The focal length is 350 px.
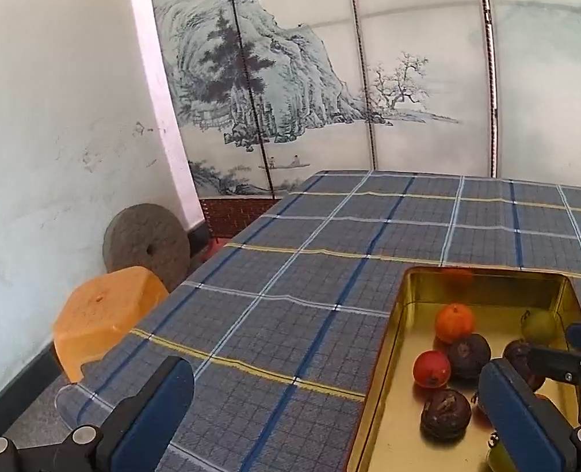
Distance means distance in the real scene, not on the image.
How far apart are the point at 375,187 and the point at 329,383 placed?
0.472 m

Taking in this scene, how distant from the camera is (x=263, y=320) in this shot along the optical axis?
393 mm

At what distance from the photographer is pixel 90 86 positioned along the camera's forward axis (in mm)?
1314

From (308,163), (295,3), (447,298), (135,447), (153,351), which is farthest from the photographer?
(308,163)

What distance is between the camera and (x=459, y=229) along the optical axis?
1.581 feet

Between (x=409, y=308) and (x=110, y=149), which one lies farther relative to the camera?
(x=110, y=149)

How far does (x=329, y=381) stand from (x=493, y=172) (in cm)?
87.9

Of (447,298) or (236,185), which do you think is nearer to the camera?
(447,298)

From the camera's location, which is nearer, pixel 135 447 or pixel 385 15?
pixel 135 447

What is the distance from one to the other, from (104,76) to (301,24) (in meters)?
0.927

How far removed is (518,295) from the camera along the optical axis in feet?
0.993

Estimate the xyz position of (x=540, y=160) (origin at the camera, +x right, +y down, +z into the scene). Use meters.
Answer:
(0.696, -0.229, 0.802)

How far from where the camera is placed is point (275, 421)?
0.888 feet

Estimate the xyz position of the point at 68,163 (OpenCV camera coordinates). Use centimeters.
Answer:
(-97.6, -32.5, 130.0)

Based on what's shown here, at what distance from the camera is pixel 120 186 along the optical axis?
5.103 ft

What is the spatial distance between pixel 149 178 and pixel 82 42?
0.782 m

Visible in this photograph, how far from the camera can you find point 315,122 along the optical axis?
4.375 feet

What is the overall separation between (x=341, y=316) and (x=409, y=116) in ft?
2.992

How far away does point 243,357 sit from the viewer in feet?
1.134

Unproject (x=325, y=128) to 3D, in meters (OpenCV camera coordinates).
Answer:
(0.130, -0.417, 1.326)

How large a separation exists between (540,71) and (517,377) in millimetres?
970

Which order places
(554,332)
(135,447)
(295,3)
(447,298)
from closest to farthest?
(135,447) → (554,332) → (447,298) → (295,3)

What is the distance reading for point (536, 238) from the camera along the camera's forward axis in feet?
1.366
